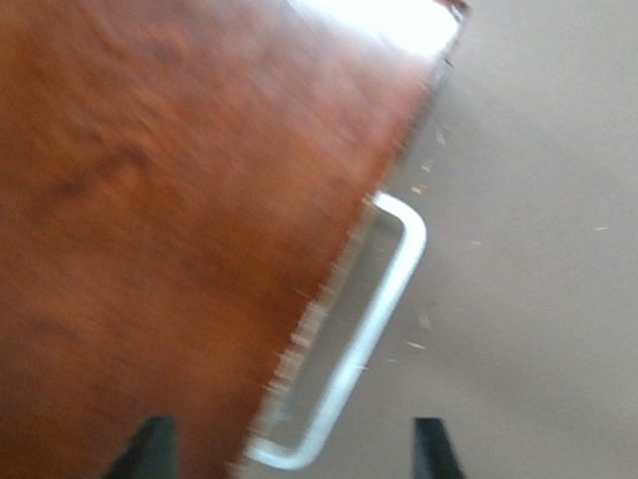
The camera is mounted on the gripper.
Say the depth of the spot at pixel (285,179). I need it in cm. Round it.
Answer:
Approximately 26 centimeters
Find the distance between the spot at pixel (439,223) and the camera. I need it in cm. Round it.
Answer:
Approximately 47 centimeters
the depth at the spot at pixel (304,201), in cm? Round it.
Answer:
Approximately 26 centimeters
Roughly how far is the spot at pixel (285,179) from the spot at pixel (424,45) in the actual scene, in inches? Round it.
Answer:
Approximately 3 inches
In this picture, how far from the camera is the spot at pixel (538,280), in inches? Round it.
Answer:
Approximately 19 inches
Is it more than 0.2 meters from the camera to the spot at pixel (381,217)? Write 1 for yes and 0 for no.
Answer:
1
